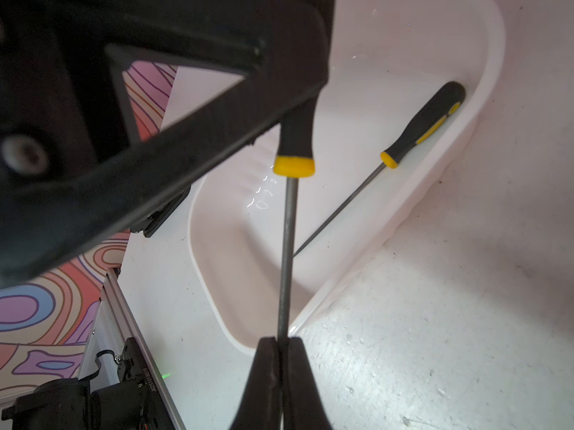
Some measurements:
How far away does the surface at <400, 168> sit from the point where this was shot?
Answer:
Depth: 18.5cm.
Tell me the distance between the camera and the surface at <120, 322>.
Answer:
About 47.6cm from the camera.
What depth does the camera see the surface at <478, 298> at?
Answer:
About 14.9cm from the camera.
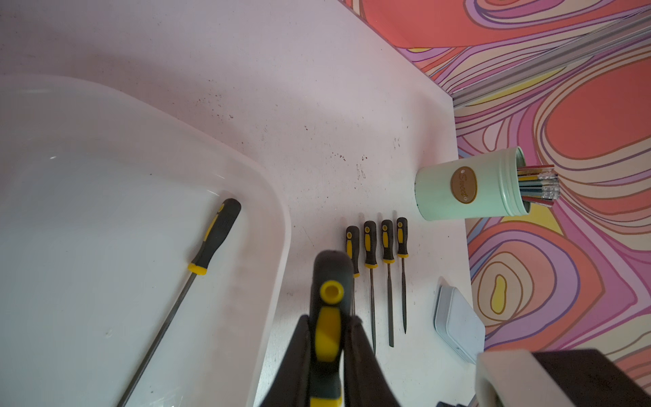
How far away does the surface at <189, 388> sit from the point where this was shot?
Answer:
Depth: 17.7cm.
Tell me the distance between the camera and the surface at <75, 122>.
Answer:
About 12.9cm from the camera.
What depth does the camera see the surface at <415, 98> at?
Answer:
About 49.3cm from the camera.
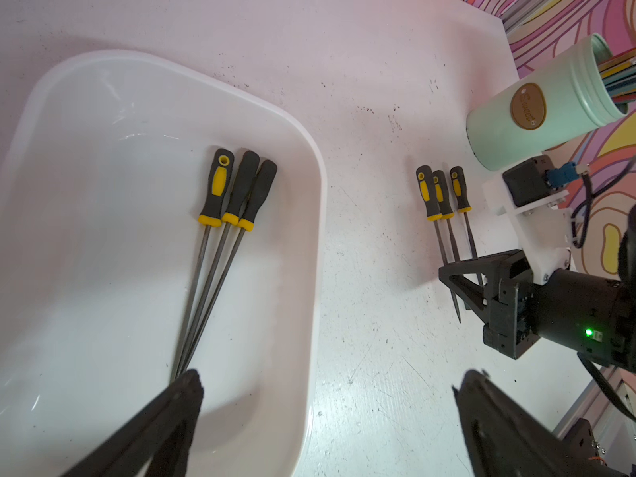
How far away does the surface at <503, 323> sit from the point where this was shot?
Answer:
Depth: 22.5cm.
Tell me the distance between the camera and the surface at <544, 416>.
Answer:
About 38.4cm from the camera.
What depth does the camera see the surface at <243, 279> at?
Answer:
About 22.7cm from the camera.
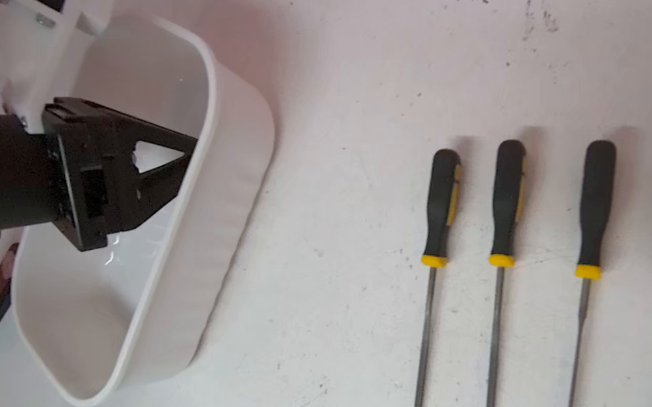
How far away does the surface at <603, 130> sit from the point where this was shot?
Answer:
Depth: 20.8cm.
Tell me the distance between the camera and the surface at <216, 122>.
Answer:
About 29.8cm from the camera.
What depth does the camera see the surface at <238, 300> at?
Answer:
About 34.4cm from the camera.
